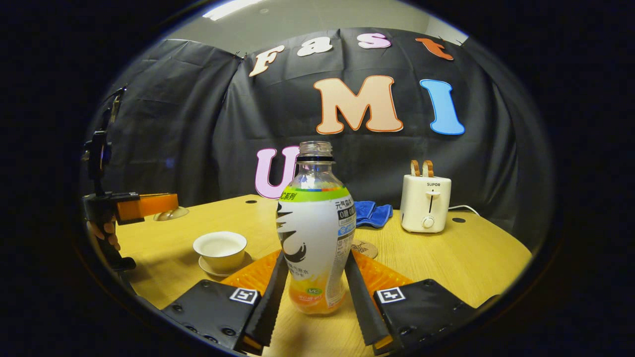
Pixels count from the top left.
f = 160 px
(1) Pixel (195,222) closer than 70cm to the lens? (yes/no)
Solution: yes
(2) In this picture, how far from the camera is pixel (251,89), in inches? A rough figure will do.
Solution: I'd estimate 36in.
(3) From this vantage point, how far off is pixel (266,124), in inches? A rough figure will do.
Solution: 35in, roughly.
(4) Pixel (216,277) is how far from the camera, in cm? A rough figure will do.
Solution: It's about 17cm away.
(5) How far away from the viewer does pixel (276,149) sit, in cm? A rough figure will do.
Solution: Roughly 89cm from the viewpoint.
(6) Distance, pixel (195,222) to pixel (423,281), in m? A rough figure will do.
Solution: Best guess: 0.58m.
